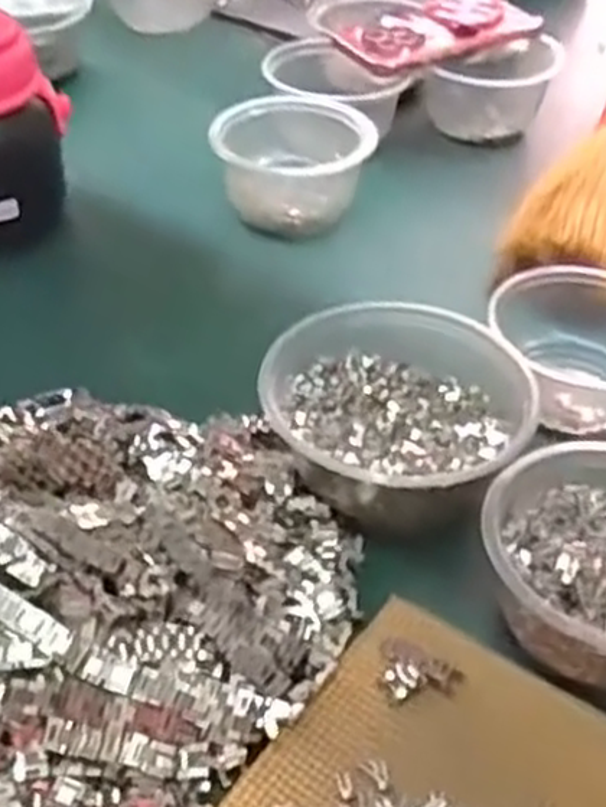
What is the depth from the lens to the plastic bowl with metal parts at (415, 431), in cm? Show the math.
Edges: (261, 409), (539, 409)
Actual size across the line of sight ≈ 14.6 cm
Size in pixels = 539 − 261 = 278 px
Focal length ≈ 1000 px
Depth = focal length × actual size ÷ size in pixels = 1000 × 14.6 ÷ 278 = 52.5 cm
